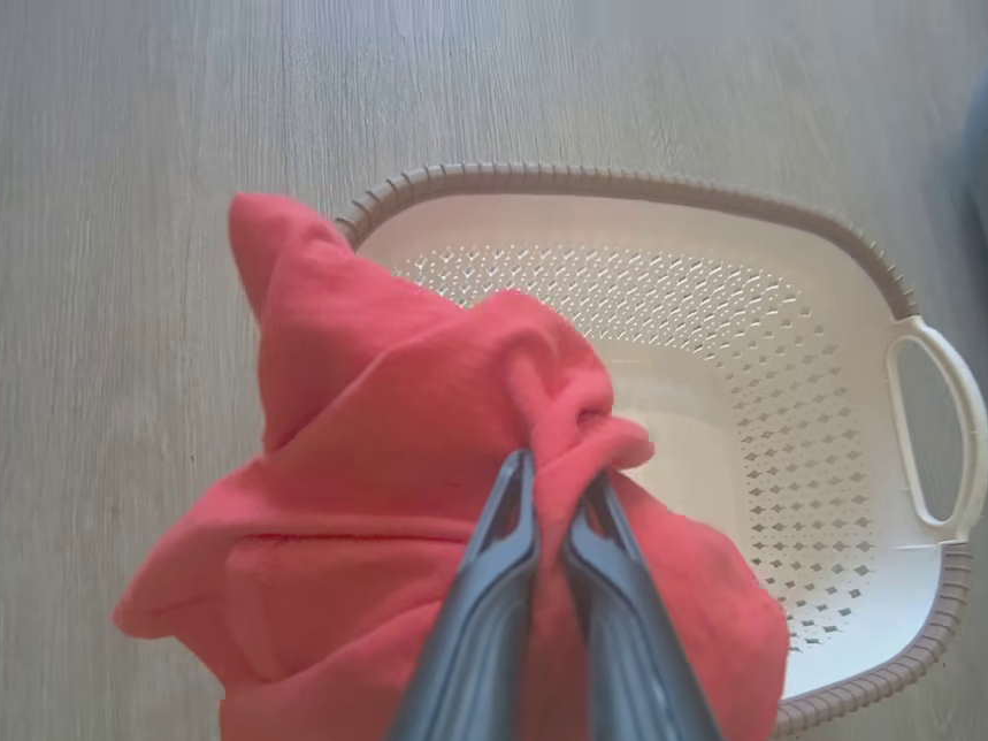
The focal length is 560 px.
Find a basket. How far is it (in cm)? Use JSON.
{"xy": [741, 308], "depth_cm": 34.2}
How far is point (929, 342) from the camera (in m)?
0.28
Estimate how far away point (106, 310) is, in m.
0.32
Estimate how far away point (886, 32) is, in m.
0.58
